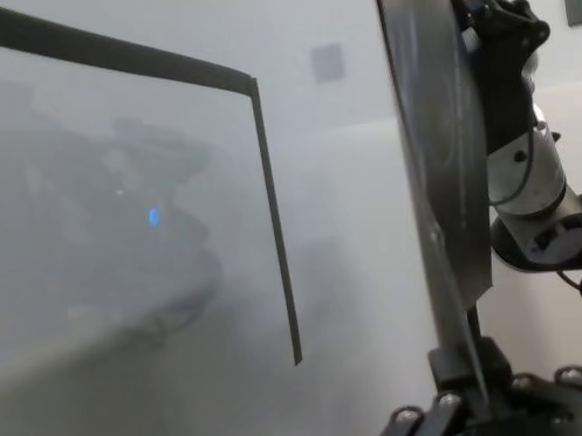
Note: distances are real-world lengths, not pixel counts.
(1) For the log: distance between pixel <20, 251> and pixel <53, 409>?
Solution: 2.4 inches
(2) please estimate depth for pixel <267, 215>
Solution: 19.2 inches
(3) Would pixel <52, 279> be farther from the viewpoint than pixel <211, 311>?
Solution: nope
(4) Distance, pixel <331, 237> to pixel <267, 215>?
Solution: 5.6 inches
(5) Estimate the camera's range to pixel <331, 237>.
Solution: 24.4 inches
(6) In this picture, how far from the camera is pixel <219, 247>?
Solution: 16.3 inches
